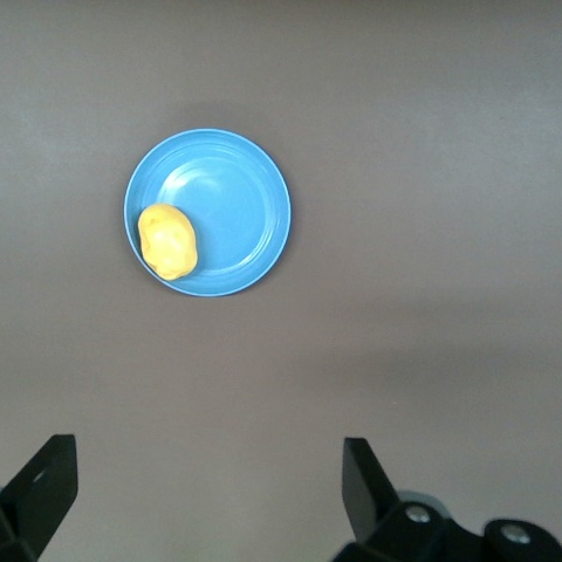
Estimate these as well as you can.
(1) what is distance of the plate at (208, 172) to the camera
(in cm) Answer in JSON.
Solution: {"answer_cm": 55.2}
(2) will need to grip the plate at (208, 172), how wide is it
(in cm) Answer in JSON.
Solution: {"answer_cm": 19.9}
